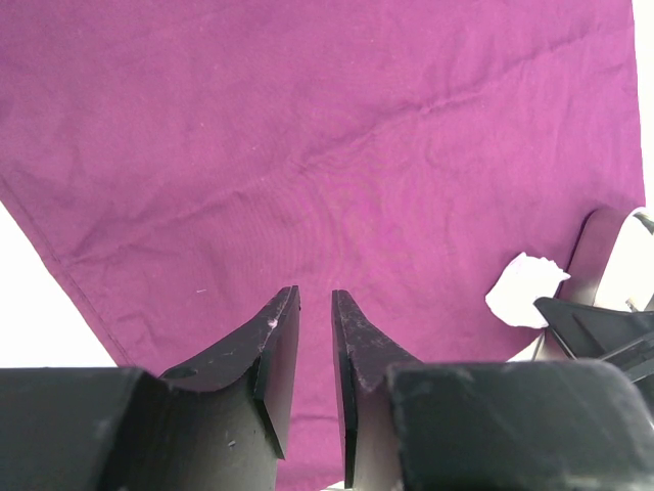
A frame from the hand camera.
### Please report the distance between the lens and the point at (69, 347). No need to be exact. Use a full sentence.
In this image, the depth of the point at (69, 347) is roughly 28 centimetres.

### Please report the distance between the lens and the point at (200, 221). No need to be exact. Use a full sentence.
In this image, the depth of the point at (200, 221) is roughly 30 centimetres.

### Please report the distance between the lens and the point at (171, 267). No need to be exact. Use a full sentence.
In this image, the depth of the point at (171, 267) is roughly 29 centimetres.

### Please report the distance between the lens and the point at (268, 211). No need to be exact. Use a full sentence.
In this image, the depth of the point at (268, 211) is roughly 32 centimetres.

